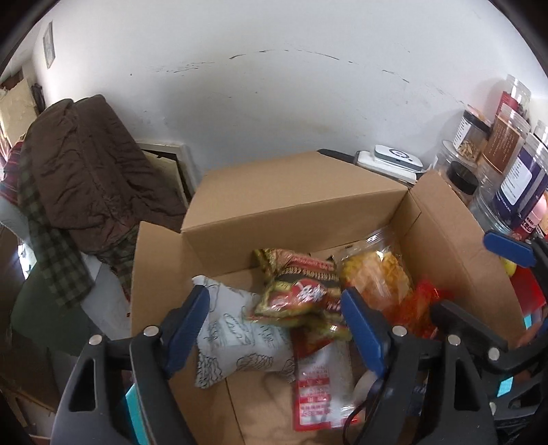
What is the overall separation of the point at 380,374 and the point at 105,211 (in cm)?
62.6

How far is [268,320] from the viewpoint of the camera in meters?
0.140

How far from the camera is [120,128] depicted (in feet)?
1.402

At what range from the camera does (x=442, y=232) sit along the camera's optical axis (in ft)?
0.516

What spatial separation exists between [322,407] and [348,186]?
218 mm

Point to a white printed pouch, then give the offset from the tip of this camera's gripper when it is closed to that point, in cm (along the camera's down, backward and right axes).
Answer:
(236, 335), offset (3.4, 0.6, -2.4)

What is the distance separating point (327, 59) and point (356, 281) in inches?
14.45

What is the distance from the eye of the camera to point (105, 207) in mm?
430

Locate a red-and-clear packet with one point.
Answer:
[322, 383]

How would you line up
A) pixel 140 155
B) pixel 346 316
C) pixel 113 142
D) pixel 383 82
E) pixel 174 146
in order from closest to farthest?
pixel 346 316 < pixel 383 82 < pixel 113 142 < pixel 140 155 < pixel 174 146

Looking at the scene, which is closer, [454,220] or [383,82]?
[454,220]

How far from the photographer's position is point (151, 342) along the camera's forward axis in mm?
62

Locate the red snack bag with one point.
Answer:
(418, 308)

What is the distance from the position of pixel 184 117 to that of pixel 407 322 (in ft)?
2.193

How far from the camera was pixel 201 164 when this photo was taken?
644 millimetres

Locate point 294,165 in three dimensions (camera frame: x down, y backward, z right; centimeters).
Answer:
(-10.2, -31.0, 3.2)

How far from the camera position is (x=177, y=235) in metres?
0.153

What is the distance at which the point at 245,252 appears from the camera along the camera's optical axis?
7.93 inches

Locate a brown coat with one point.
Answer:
[86,171]

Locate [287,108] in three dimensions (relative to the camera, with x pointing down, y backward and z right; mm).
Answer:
(-259, -389, 30)

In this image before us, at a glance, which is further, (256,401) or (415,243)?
(415,243)

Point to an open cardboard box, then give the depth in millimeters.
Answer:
(298, 212), 179 millimeters
